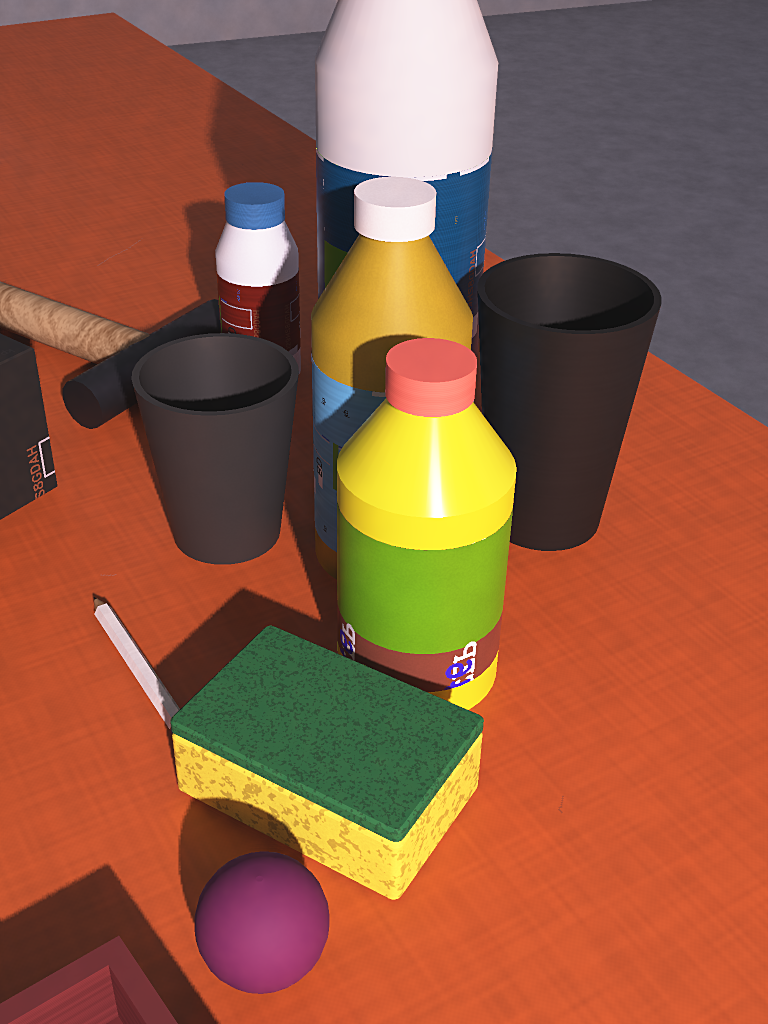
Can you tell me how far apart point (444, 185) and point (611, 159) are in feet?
8.992

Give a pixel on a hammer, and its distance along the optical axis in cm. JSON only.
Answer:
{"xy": [95, 346], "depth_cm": 64.7}

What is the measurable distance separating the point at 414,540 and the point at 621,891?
13.2cm

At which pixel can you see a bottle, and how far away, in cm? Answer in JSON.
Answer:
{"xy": [259, 268], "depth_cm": 60.8}

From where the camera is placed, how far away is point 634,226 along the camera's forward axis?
2.726m

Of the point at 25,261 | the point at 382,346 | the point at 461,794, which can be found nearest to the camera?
the point at 461,794

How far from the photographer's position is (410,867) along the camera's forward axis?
387mm

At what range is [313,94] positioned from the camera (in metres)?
3.456

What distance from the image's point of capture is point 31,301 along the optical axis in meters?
0.671

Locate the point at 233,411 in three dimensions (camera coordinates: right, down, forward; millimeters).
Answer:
(-59, -39, 472)

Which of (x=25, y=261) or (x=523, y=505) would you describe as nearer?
(x=523, y=505)

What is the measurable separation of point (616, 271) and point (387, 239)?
0.407 feet

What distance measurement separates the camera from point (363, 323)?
446 millimetres

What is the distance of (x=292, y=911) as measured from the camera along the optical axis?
1.126 ft

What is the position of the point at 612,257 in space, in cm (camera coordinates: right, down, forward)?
(48.8, -54.4, 258.8)

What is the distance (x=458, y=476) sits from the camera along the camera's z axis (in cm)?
39.8

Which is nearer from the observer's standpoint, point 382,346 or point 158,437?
point 382,346

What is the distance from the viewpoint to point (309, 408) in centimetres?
63.3

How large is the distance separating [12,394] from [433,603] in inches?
8.84
